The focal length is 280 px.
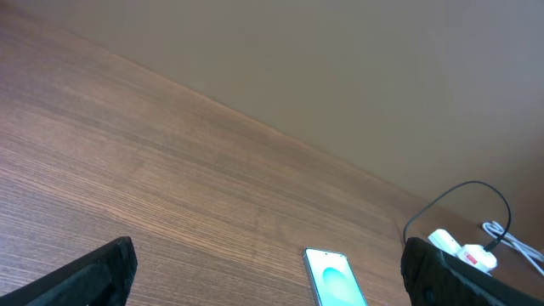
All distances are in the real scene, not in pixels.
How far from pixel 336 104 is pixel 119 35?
1.523ft

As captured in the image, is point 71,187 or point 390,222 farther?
point 390,222

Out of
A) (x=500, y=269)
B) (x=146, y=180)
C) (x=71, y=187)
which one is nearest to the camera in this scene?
(x=71, y=187)

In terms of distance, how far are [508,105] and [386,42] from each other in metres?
0.337

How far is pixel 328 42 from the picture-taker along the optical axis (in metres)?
0.544

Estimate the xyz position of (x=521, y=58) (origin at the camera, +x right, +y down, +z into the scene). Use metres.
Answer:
(0.513, -0.197, 0.563)

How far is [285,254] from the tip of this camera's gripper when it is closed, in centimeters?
26.2

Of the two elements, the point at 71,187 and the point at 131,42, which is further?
the point at 131,42

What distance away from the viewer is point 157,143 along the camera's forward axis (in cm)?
39.3

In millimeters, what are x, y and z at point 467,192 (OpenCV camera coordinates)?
(533, 106, 750)

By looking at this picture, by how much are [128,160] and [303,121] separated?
0.392 m

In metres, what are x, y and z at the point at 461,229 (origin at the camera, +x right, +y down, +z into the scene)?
(0.492, 0.195, 0.710)

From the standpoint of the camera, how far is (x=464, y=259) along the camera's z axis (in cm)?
50.2

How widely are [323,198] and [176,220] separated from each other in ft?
0.899

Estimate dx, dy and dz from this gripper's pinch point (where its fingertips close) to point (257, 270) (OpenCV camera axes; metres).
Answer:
(-0.015, 0.095, 0.207)

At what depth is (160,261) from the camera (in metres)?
0.258

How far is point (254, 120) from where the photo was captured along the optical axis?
0.624m

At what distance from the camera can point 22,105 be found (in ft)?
1.073

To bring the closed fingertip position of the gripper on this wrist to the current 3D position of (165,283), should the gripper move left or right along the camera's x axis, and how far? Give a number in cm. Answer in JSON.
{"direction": "left", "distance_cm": 9.5}

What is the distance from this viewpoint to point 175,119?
0.469 m

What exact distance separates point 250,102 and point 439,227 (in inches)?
20.76

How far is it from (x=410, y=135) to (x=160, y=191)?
0.576m

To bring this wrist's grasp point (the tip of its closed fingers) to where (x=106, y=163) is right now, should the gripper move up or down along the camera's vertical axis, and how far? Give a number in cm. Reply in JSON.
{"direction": "up", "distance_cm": 2.2}

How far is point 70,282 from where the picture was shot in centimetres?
6.4

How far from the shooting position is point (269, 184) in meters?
0.448

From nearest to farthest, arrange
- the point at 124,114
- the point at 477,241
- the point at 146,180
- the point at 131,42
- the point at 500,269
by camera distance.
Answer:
1. the point at 146,180
2. the point at 124,114
3. the point at 131,42
4. the point at 500,269
5. the point at 477,241
